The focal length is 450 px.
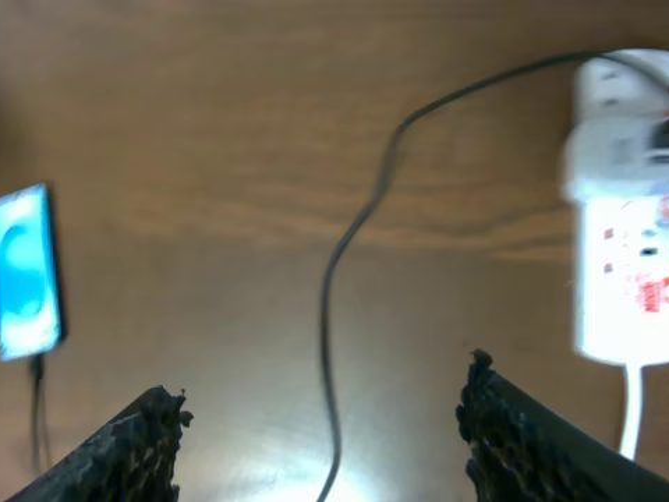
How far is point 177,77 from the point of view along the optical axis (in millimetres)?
414

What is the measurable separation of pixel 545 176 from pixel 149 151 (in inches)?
13.28

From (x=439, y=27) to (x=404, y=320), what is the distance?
0.773ft

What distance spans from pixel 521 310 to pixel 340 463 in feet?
0.583

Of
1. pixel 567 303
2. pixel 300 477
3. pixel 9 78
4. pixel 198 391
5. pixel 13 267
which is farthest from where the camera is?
pixel 9 78

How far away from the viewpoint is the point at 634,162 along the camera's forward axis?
277 millimetres

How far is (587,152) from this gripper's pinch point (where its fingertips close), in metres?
0.267

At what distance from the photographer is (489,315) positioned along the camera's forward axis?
33.8 centimetres

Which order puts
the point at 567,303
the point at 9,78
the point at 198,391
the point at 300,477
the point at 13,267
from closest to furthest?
the point at 567,303, the point at 300,477, the point at 198,391, the point at 13,267, the point at 9,78

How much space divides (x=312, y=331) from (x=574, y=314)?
0.190 meters

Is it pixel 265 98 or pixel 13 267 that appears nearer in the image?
pixel 265 98

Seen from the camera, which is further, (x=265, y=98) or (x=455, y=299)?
(x=265, y=98)

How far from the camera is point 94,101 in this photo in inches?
16.99

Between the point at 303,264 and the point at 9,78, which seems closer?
the point at 303,264

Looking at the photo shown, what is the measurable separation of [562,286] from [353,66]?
0.776 ft

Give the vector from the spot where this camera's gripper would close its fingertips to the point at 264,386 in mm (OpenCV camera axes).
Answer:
(-51, 77, 272)

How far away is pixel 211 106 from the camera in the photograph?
15.89 inches

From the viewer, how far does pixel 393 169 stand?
0.364 m

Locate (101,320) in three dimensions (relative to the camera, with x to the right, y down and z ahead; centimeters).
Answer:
(-21.7, 6.4, 40.4)

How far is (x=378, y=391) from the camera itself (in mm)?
349

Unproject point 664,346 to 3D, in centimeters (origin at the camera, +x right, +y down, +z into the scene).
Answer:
(20.2, 5.9, 29.1)

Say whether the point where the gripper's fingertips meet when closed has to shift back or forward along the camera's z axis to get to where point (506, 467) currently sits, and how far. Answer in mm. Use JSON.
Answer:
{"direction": "back", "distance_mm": 17}

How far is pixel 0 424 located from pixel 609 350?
1.723 feet

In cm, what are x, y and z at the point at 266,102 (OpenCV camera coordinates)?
(-6.0, -13.0, 39.3)

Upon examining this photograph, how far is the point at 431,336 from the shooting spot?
0.345 metres

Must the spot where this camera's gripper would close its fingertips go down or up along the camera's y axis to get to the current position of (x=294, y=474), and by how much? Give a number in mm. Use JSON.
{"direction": "down", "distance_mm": 142}

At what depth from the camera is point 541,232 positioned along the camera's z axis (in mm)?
338
